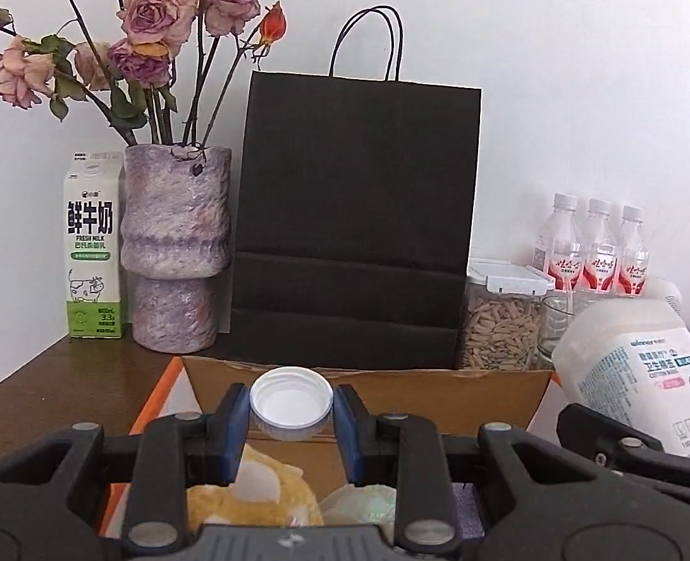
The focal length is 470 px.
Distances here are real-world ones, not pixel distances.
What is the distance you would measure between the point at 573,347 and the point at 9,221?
2.423ft

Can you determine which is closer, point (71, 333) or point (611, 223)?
point (71, 333)

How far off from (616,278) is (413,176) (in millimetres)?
341

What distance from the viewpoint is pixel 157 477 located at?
0.07m

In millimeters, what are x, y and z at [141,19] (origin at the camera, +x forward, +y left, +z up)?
(347, 175, 235)

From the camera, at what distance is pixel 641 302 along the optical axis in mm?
176

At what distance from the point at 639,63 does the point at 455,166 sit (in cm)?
40.1

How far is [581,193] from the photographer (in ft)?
1.97

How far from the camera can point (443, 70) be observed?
1.839 ft

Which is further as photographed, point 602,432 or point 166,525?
point 602,432

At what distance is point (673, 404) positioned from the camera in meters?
0.14

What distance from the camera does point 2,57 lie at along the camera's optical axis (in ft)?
1.08

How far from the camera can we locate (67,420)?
1.154 ft

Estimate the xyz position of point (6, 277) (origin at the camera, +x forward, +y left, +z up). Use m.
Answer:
(0.605, 0.530, 0.005)

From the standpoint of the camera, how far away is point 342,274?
50.6cm

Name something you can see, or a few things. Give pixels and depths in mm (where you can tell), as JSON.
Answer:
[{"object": "cardboard box", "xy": [366, 391]}, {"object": "white cap", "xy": [291, 411], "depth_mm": 142}, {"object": "plain white wall", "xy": [549, 14], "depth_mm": 542}]

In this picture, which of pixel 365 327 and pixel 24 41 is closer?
pixel 24 41

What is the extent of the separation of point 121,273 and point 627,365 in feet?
1.77
